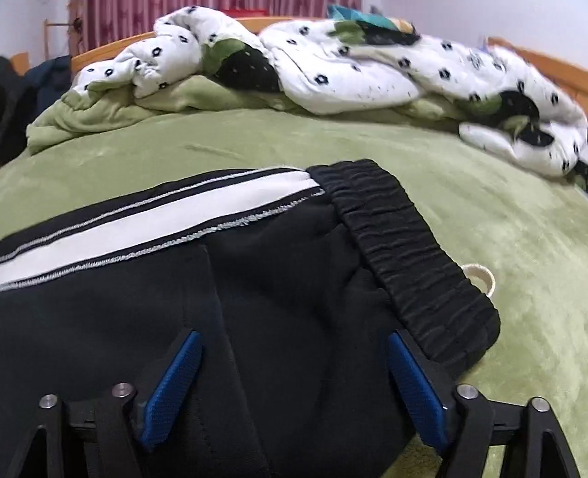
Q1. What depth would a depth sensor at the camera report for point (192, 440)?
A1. About 7.5 centimeters.

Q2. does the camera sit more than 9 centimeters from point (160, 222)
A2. Yes.

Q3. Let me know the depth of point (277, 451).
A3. About 7.8 centimeters.

